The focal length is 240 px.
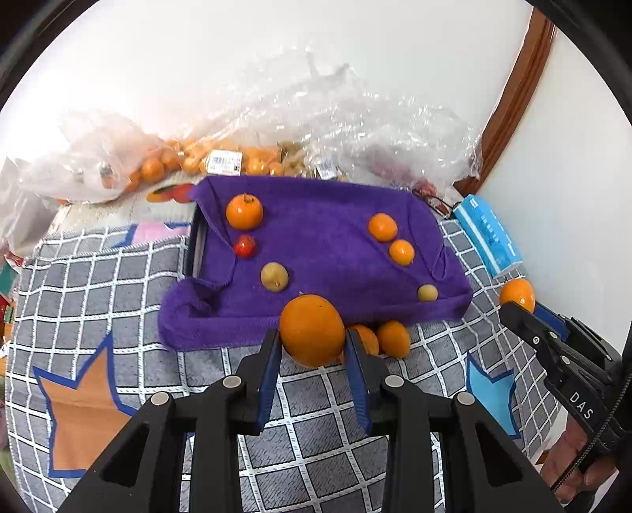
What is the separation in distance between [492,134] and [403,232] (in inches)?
18.84

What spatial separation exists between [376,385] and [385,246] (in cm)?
26.3

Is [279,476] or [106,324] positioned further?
[106,324]

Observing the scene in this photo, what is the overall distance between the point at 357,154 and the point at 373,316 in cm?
25.4

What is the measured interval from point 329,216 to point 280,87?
215 millimetres

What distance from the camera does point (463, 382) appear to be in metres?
0.228

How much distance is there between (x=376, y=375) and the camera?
0.269ft

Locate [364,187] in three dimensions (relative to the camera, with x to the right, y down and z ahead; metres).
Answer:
(0.080, -0.130, 0.343)

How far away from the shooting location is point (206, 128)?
29.4 centimetres

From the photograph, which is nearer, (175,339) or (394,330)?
(175,339)

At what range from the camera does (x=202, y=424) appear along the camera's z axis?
55mm

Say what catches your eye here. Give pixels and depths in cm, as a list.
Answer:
- orange (312, 330): 10.8 cm
- purple towel (316, 237): 30.0 cm
- yellow-green fruit (275, 276): 22.7 cm
- grid cloth (316, 414): 18.3 cm
- red fruit (245, 246): 24.4 cm

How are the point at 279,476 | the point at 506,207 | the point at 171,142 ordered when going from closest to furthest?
the point at 279,476, the point at 171,142, the point at 506,207

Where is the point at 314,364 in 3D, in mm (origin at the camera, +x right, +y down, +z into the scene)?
(1, 44, 113)

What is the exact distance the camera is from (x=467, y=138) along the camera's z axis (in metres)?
0.389

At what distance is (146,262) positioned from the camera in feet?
0.740

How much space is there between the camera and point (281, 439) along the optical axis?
163 millimetres

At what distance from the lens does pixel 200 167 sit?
12.72 inches
